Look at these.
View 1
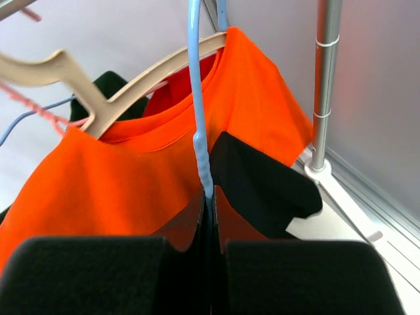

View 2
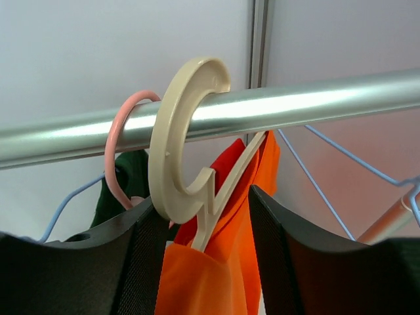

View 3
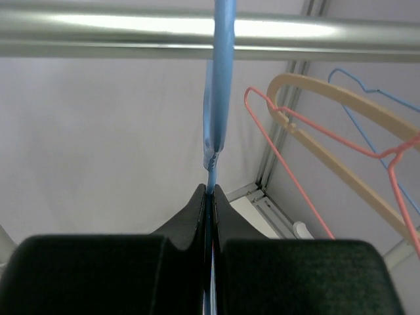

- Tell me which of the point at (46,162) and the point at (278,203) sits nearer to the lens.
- The point at (46,162).
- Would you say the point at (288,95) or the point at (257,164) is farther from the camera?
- The point at (257,164).
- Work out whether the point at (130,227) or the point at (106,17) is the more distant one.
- The point at (130,227).
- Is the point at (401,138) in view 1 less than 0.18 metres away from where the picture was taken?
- No.
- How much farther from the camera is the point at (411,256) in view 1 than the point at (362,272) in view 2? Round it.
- 0.42 metres.
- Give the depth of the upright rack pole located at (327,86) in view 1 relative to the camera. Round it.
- Approx. 0.31 metres.
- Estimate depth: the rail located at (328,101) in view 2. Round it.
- Approx. 0.11 metres.
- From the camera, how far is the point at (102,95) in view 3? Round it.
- Approx. 0.36 metres.
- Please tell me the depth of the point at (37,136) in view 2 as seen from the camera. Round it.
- Approx. 0.10 metres.
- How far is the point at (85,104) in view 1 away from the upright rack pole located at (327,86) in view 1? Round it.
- Approx. 0.26 metres.
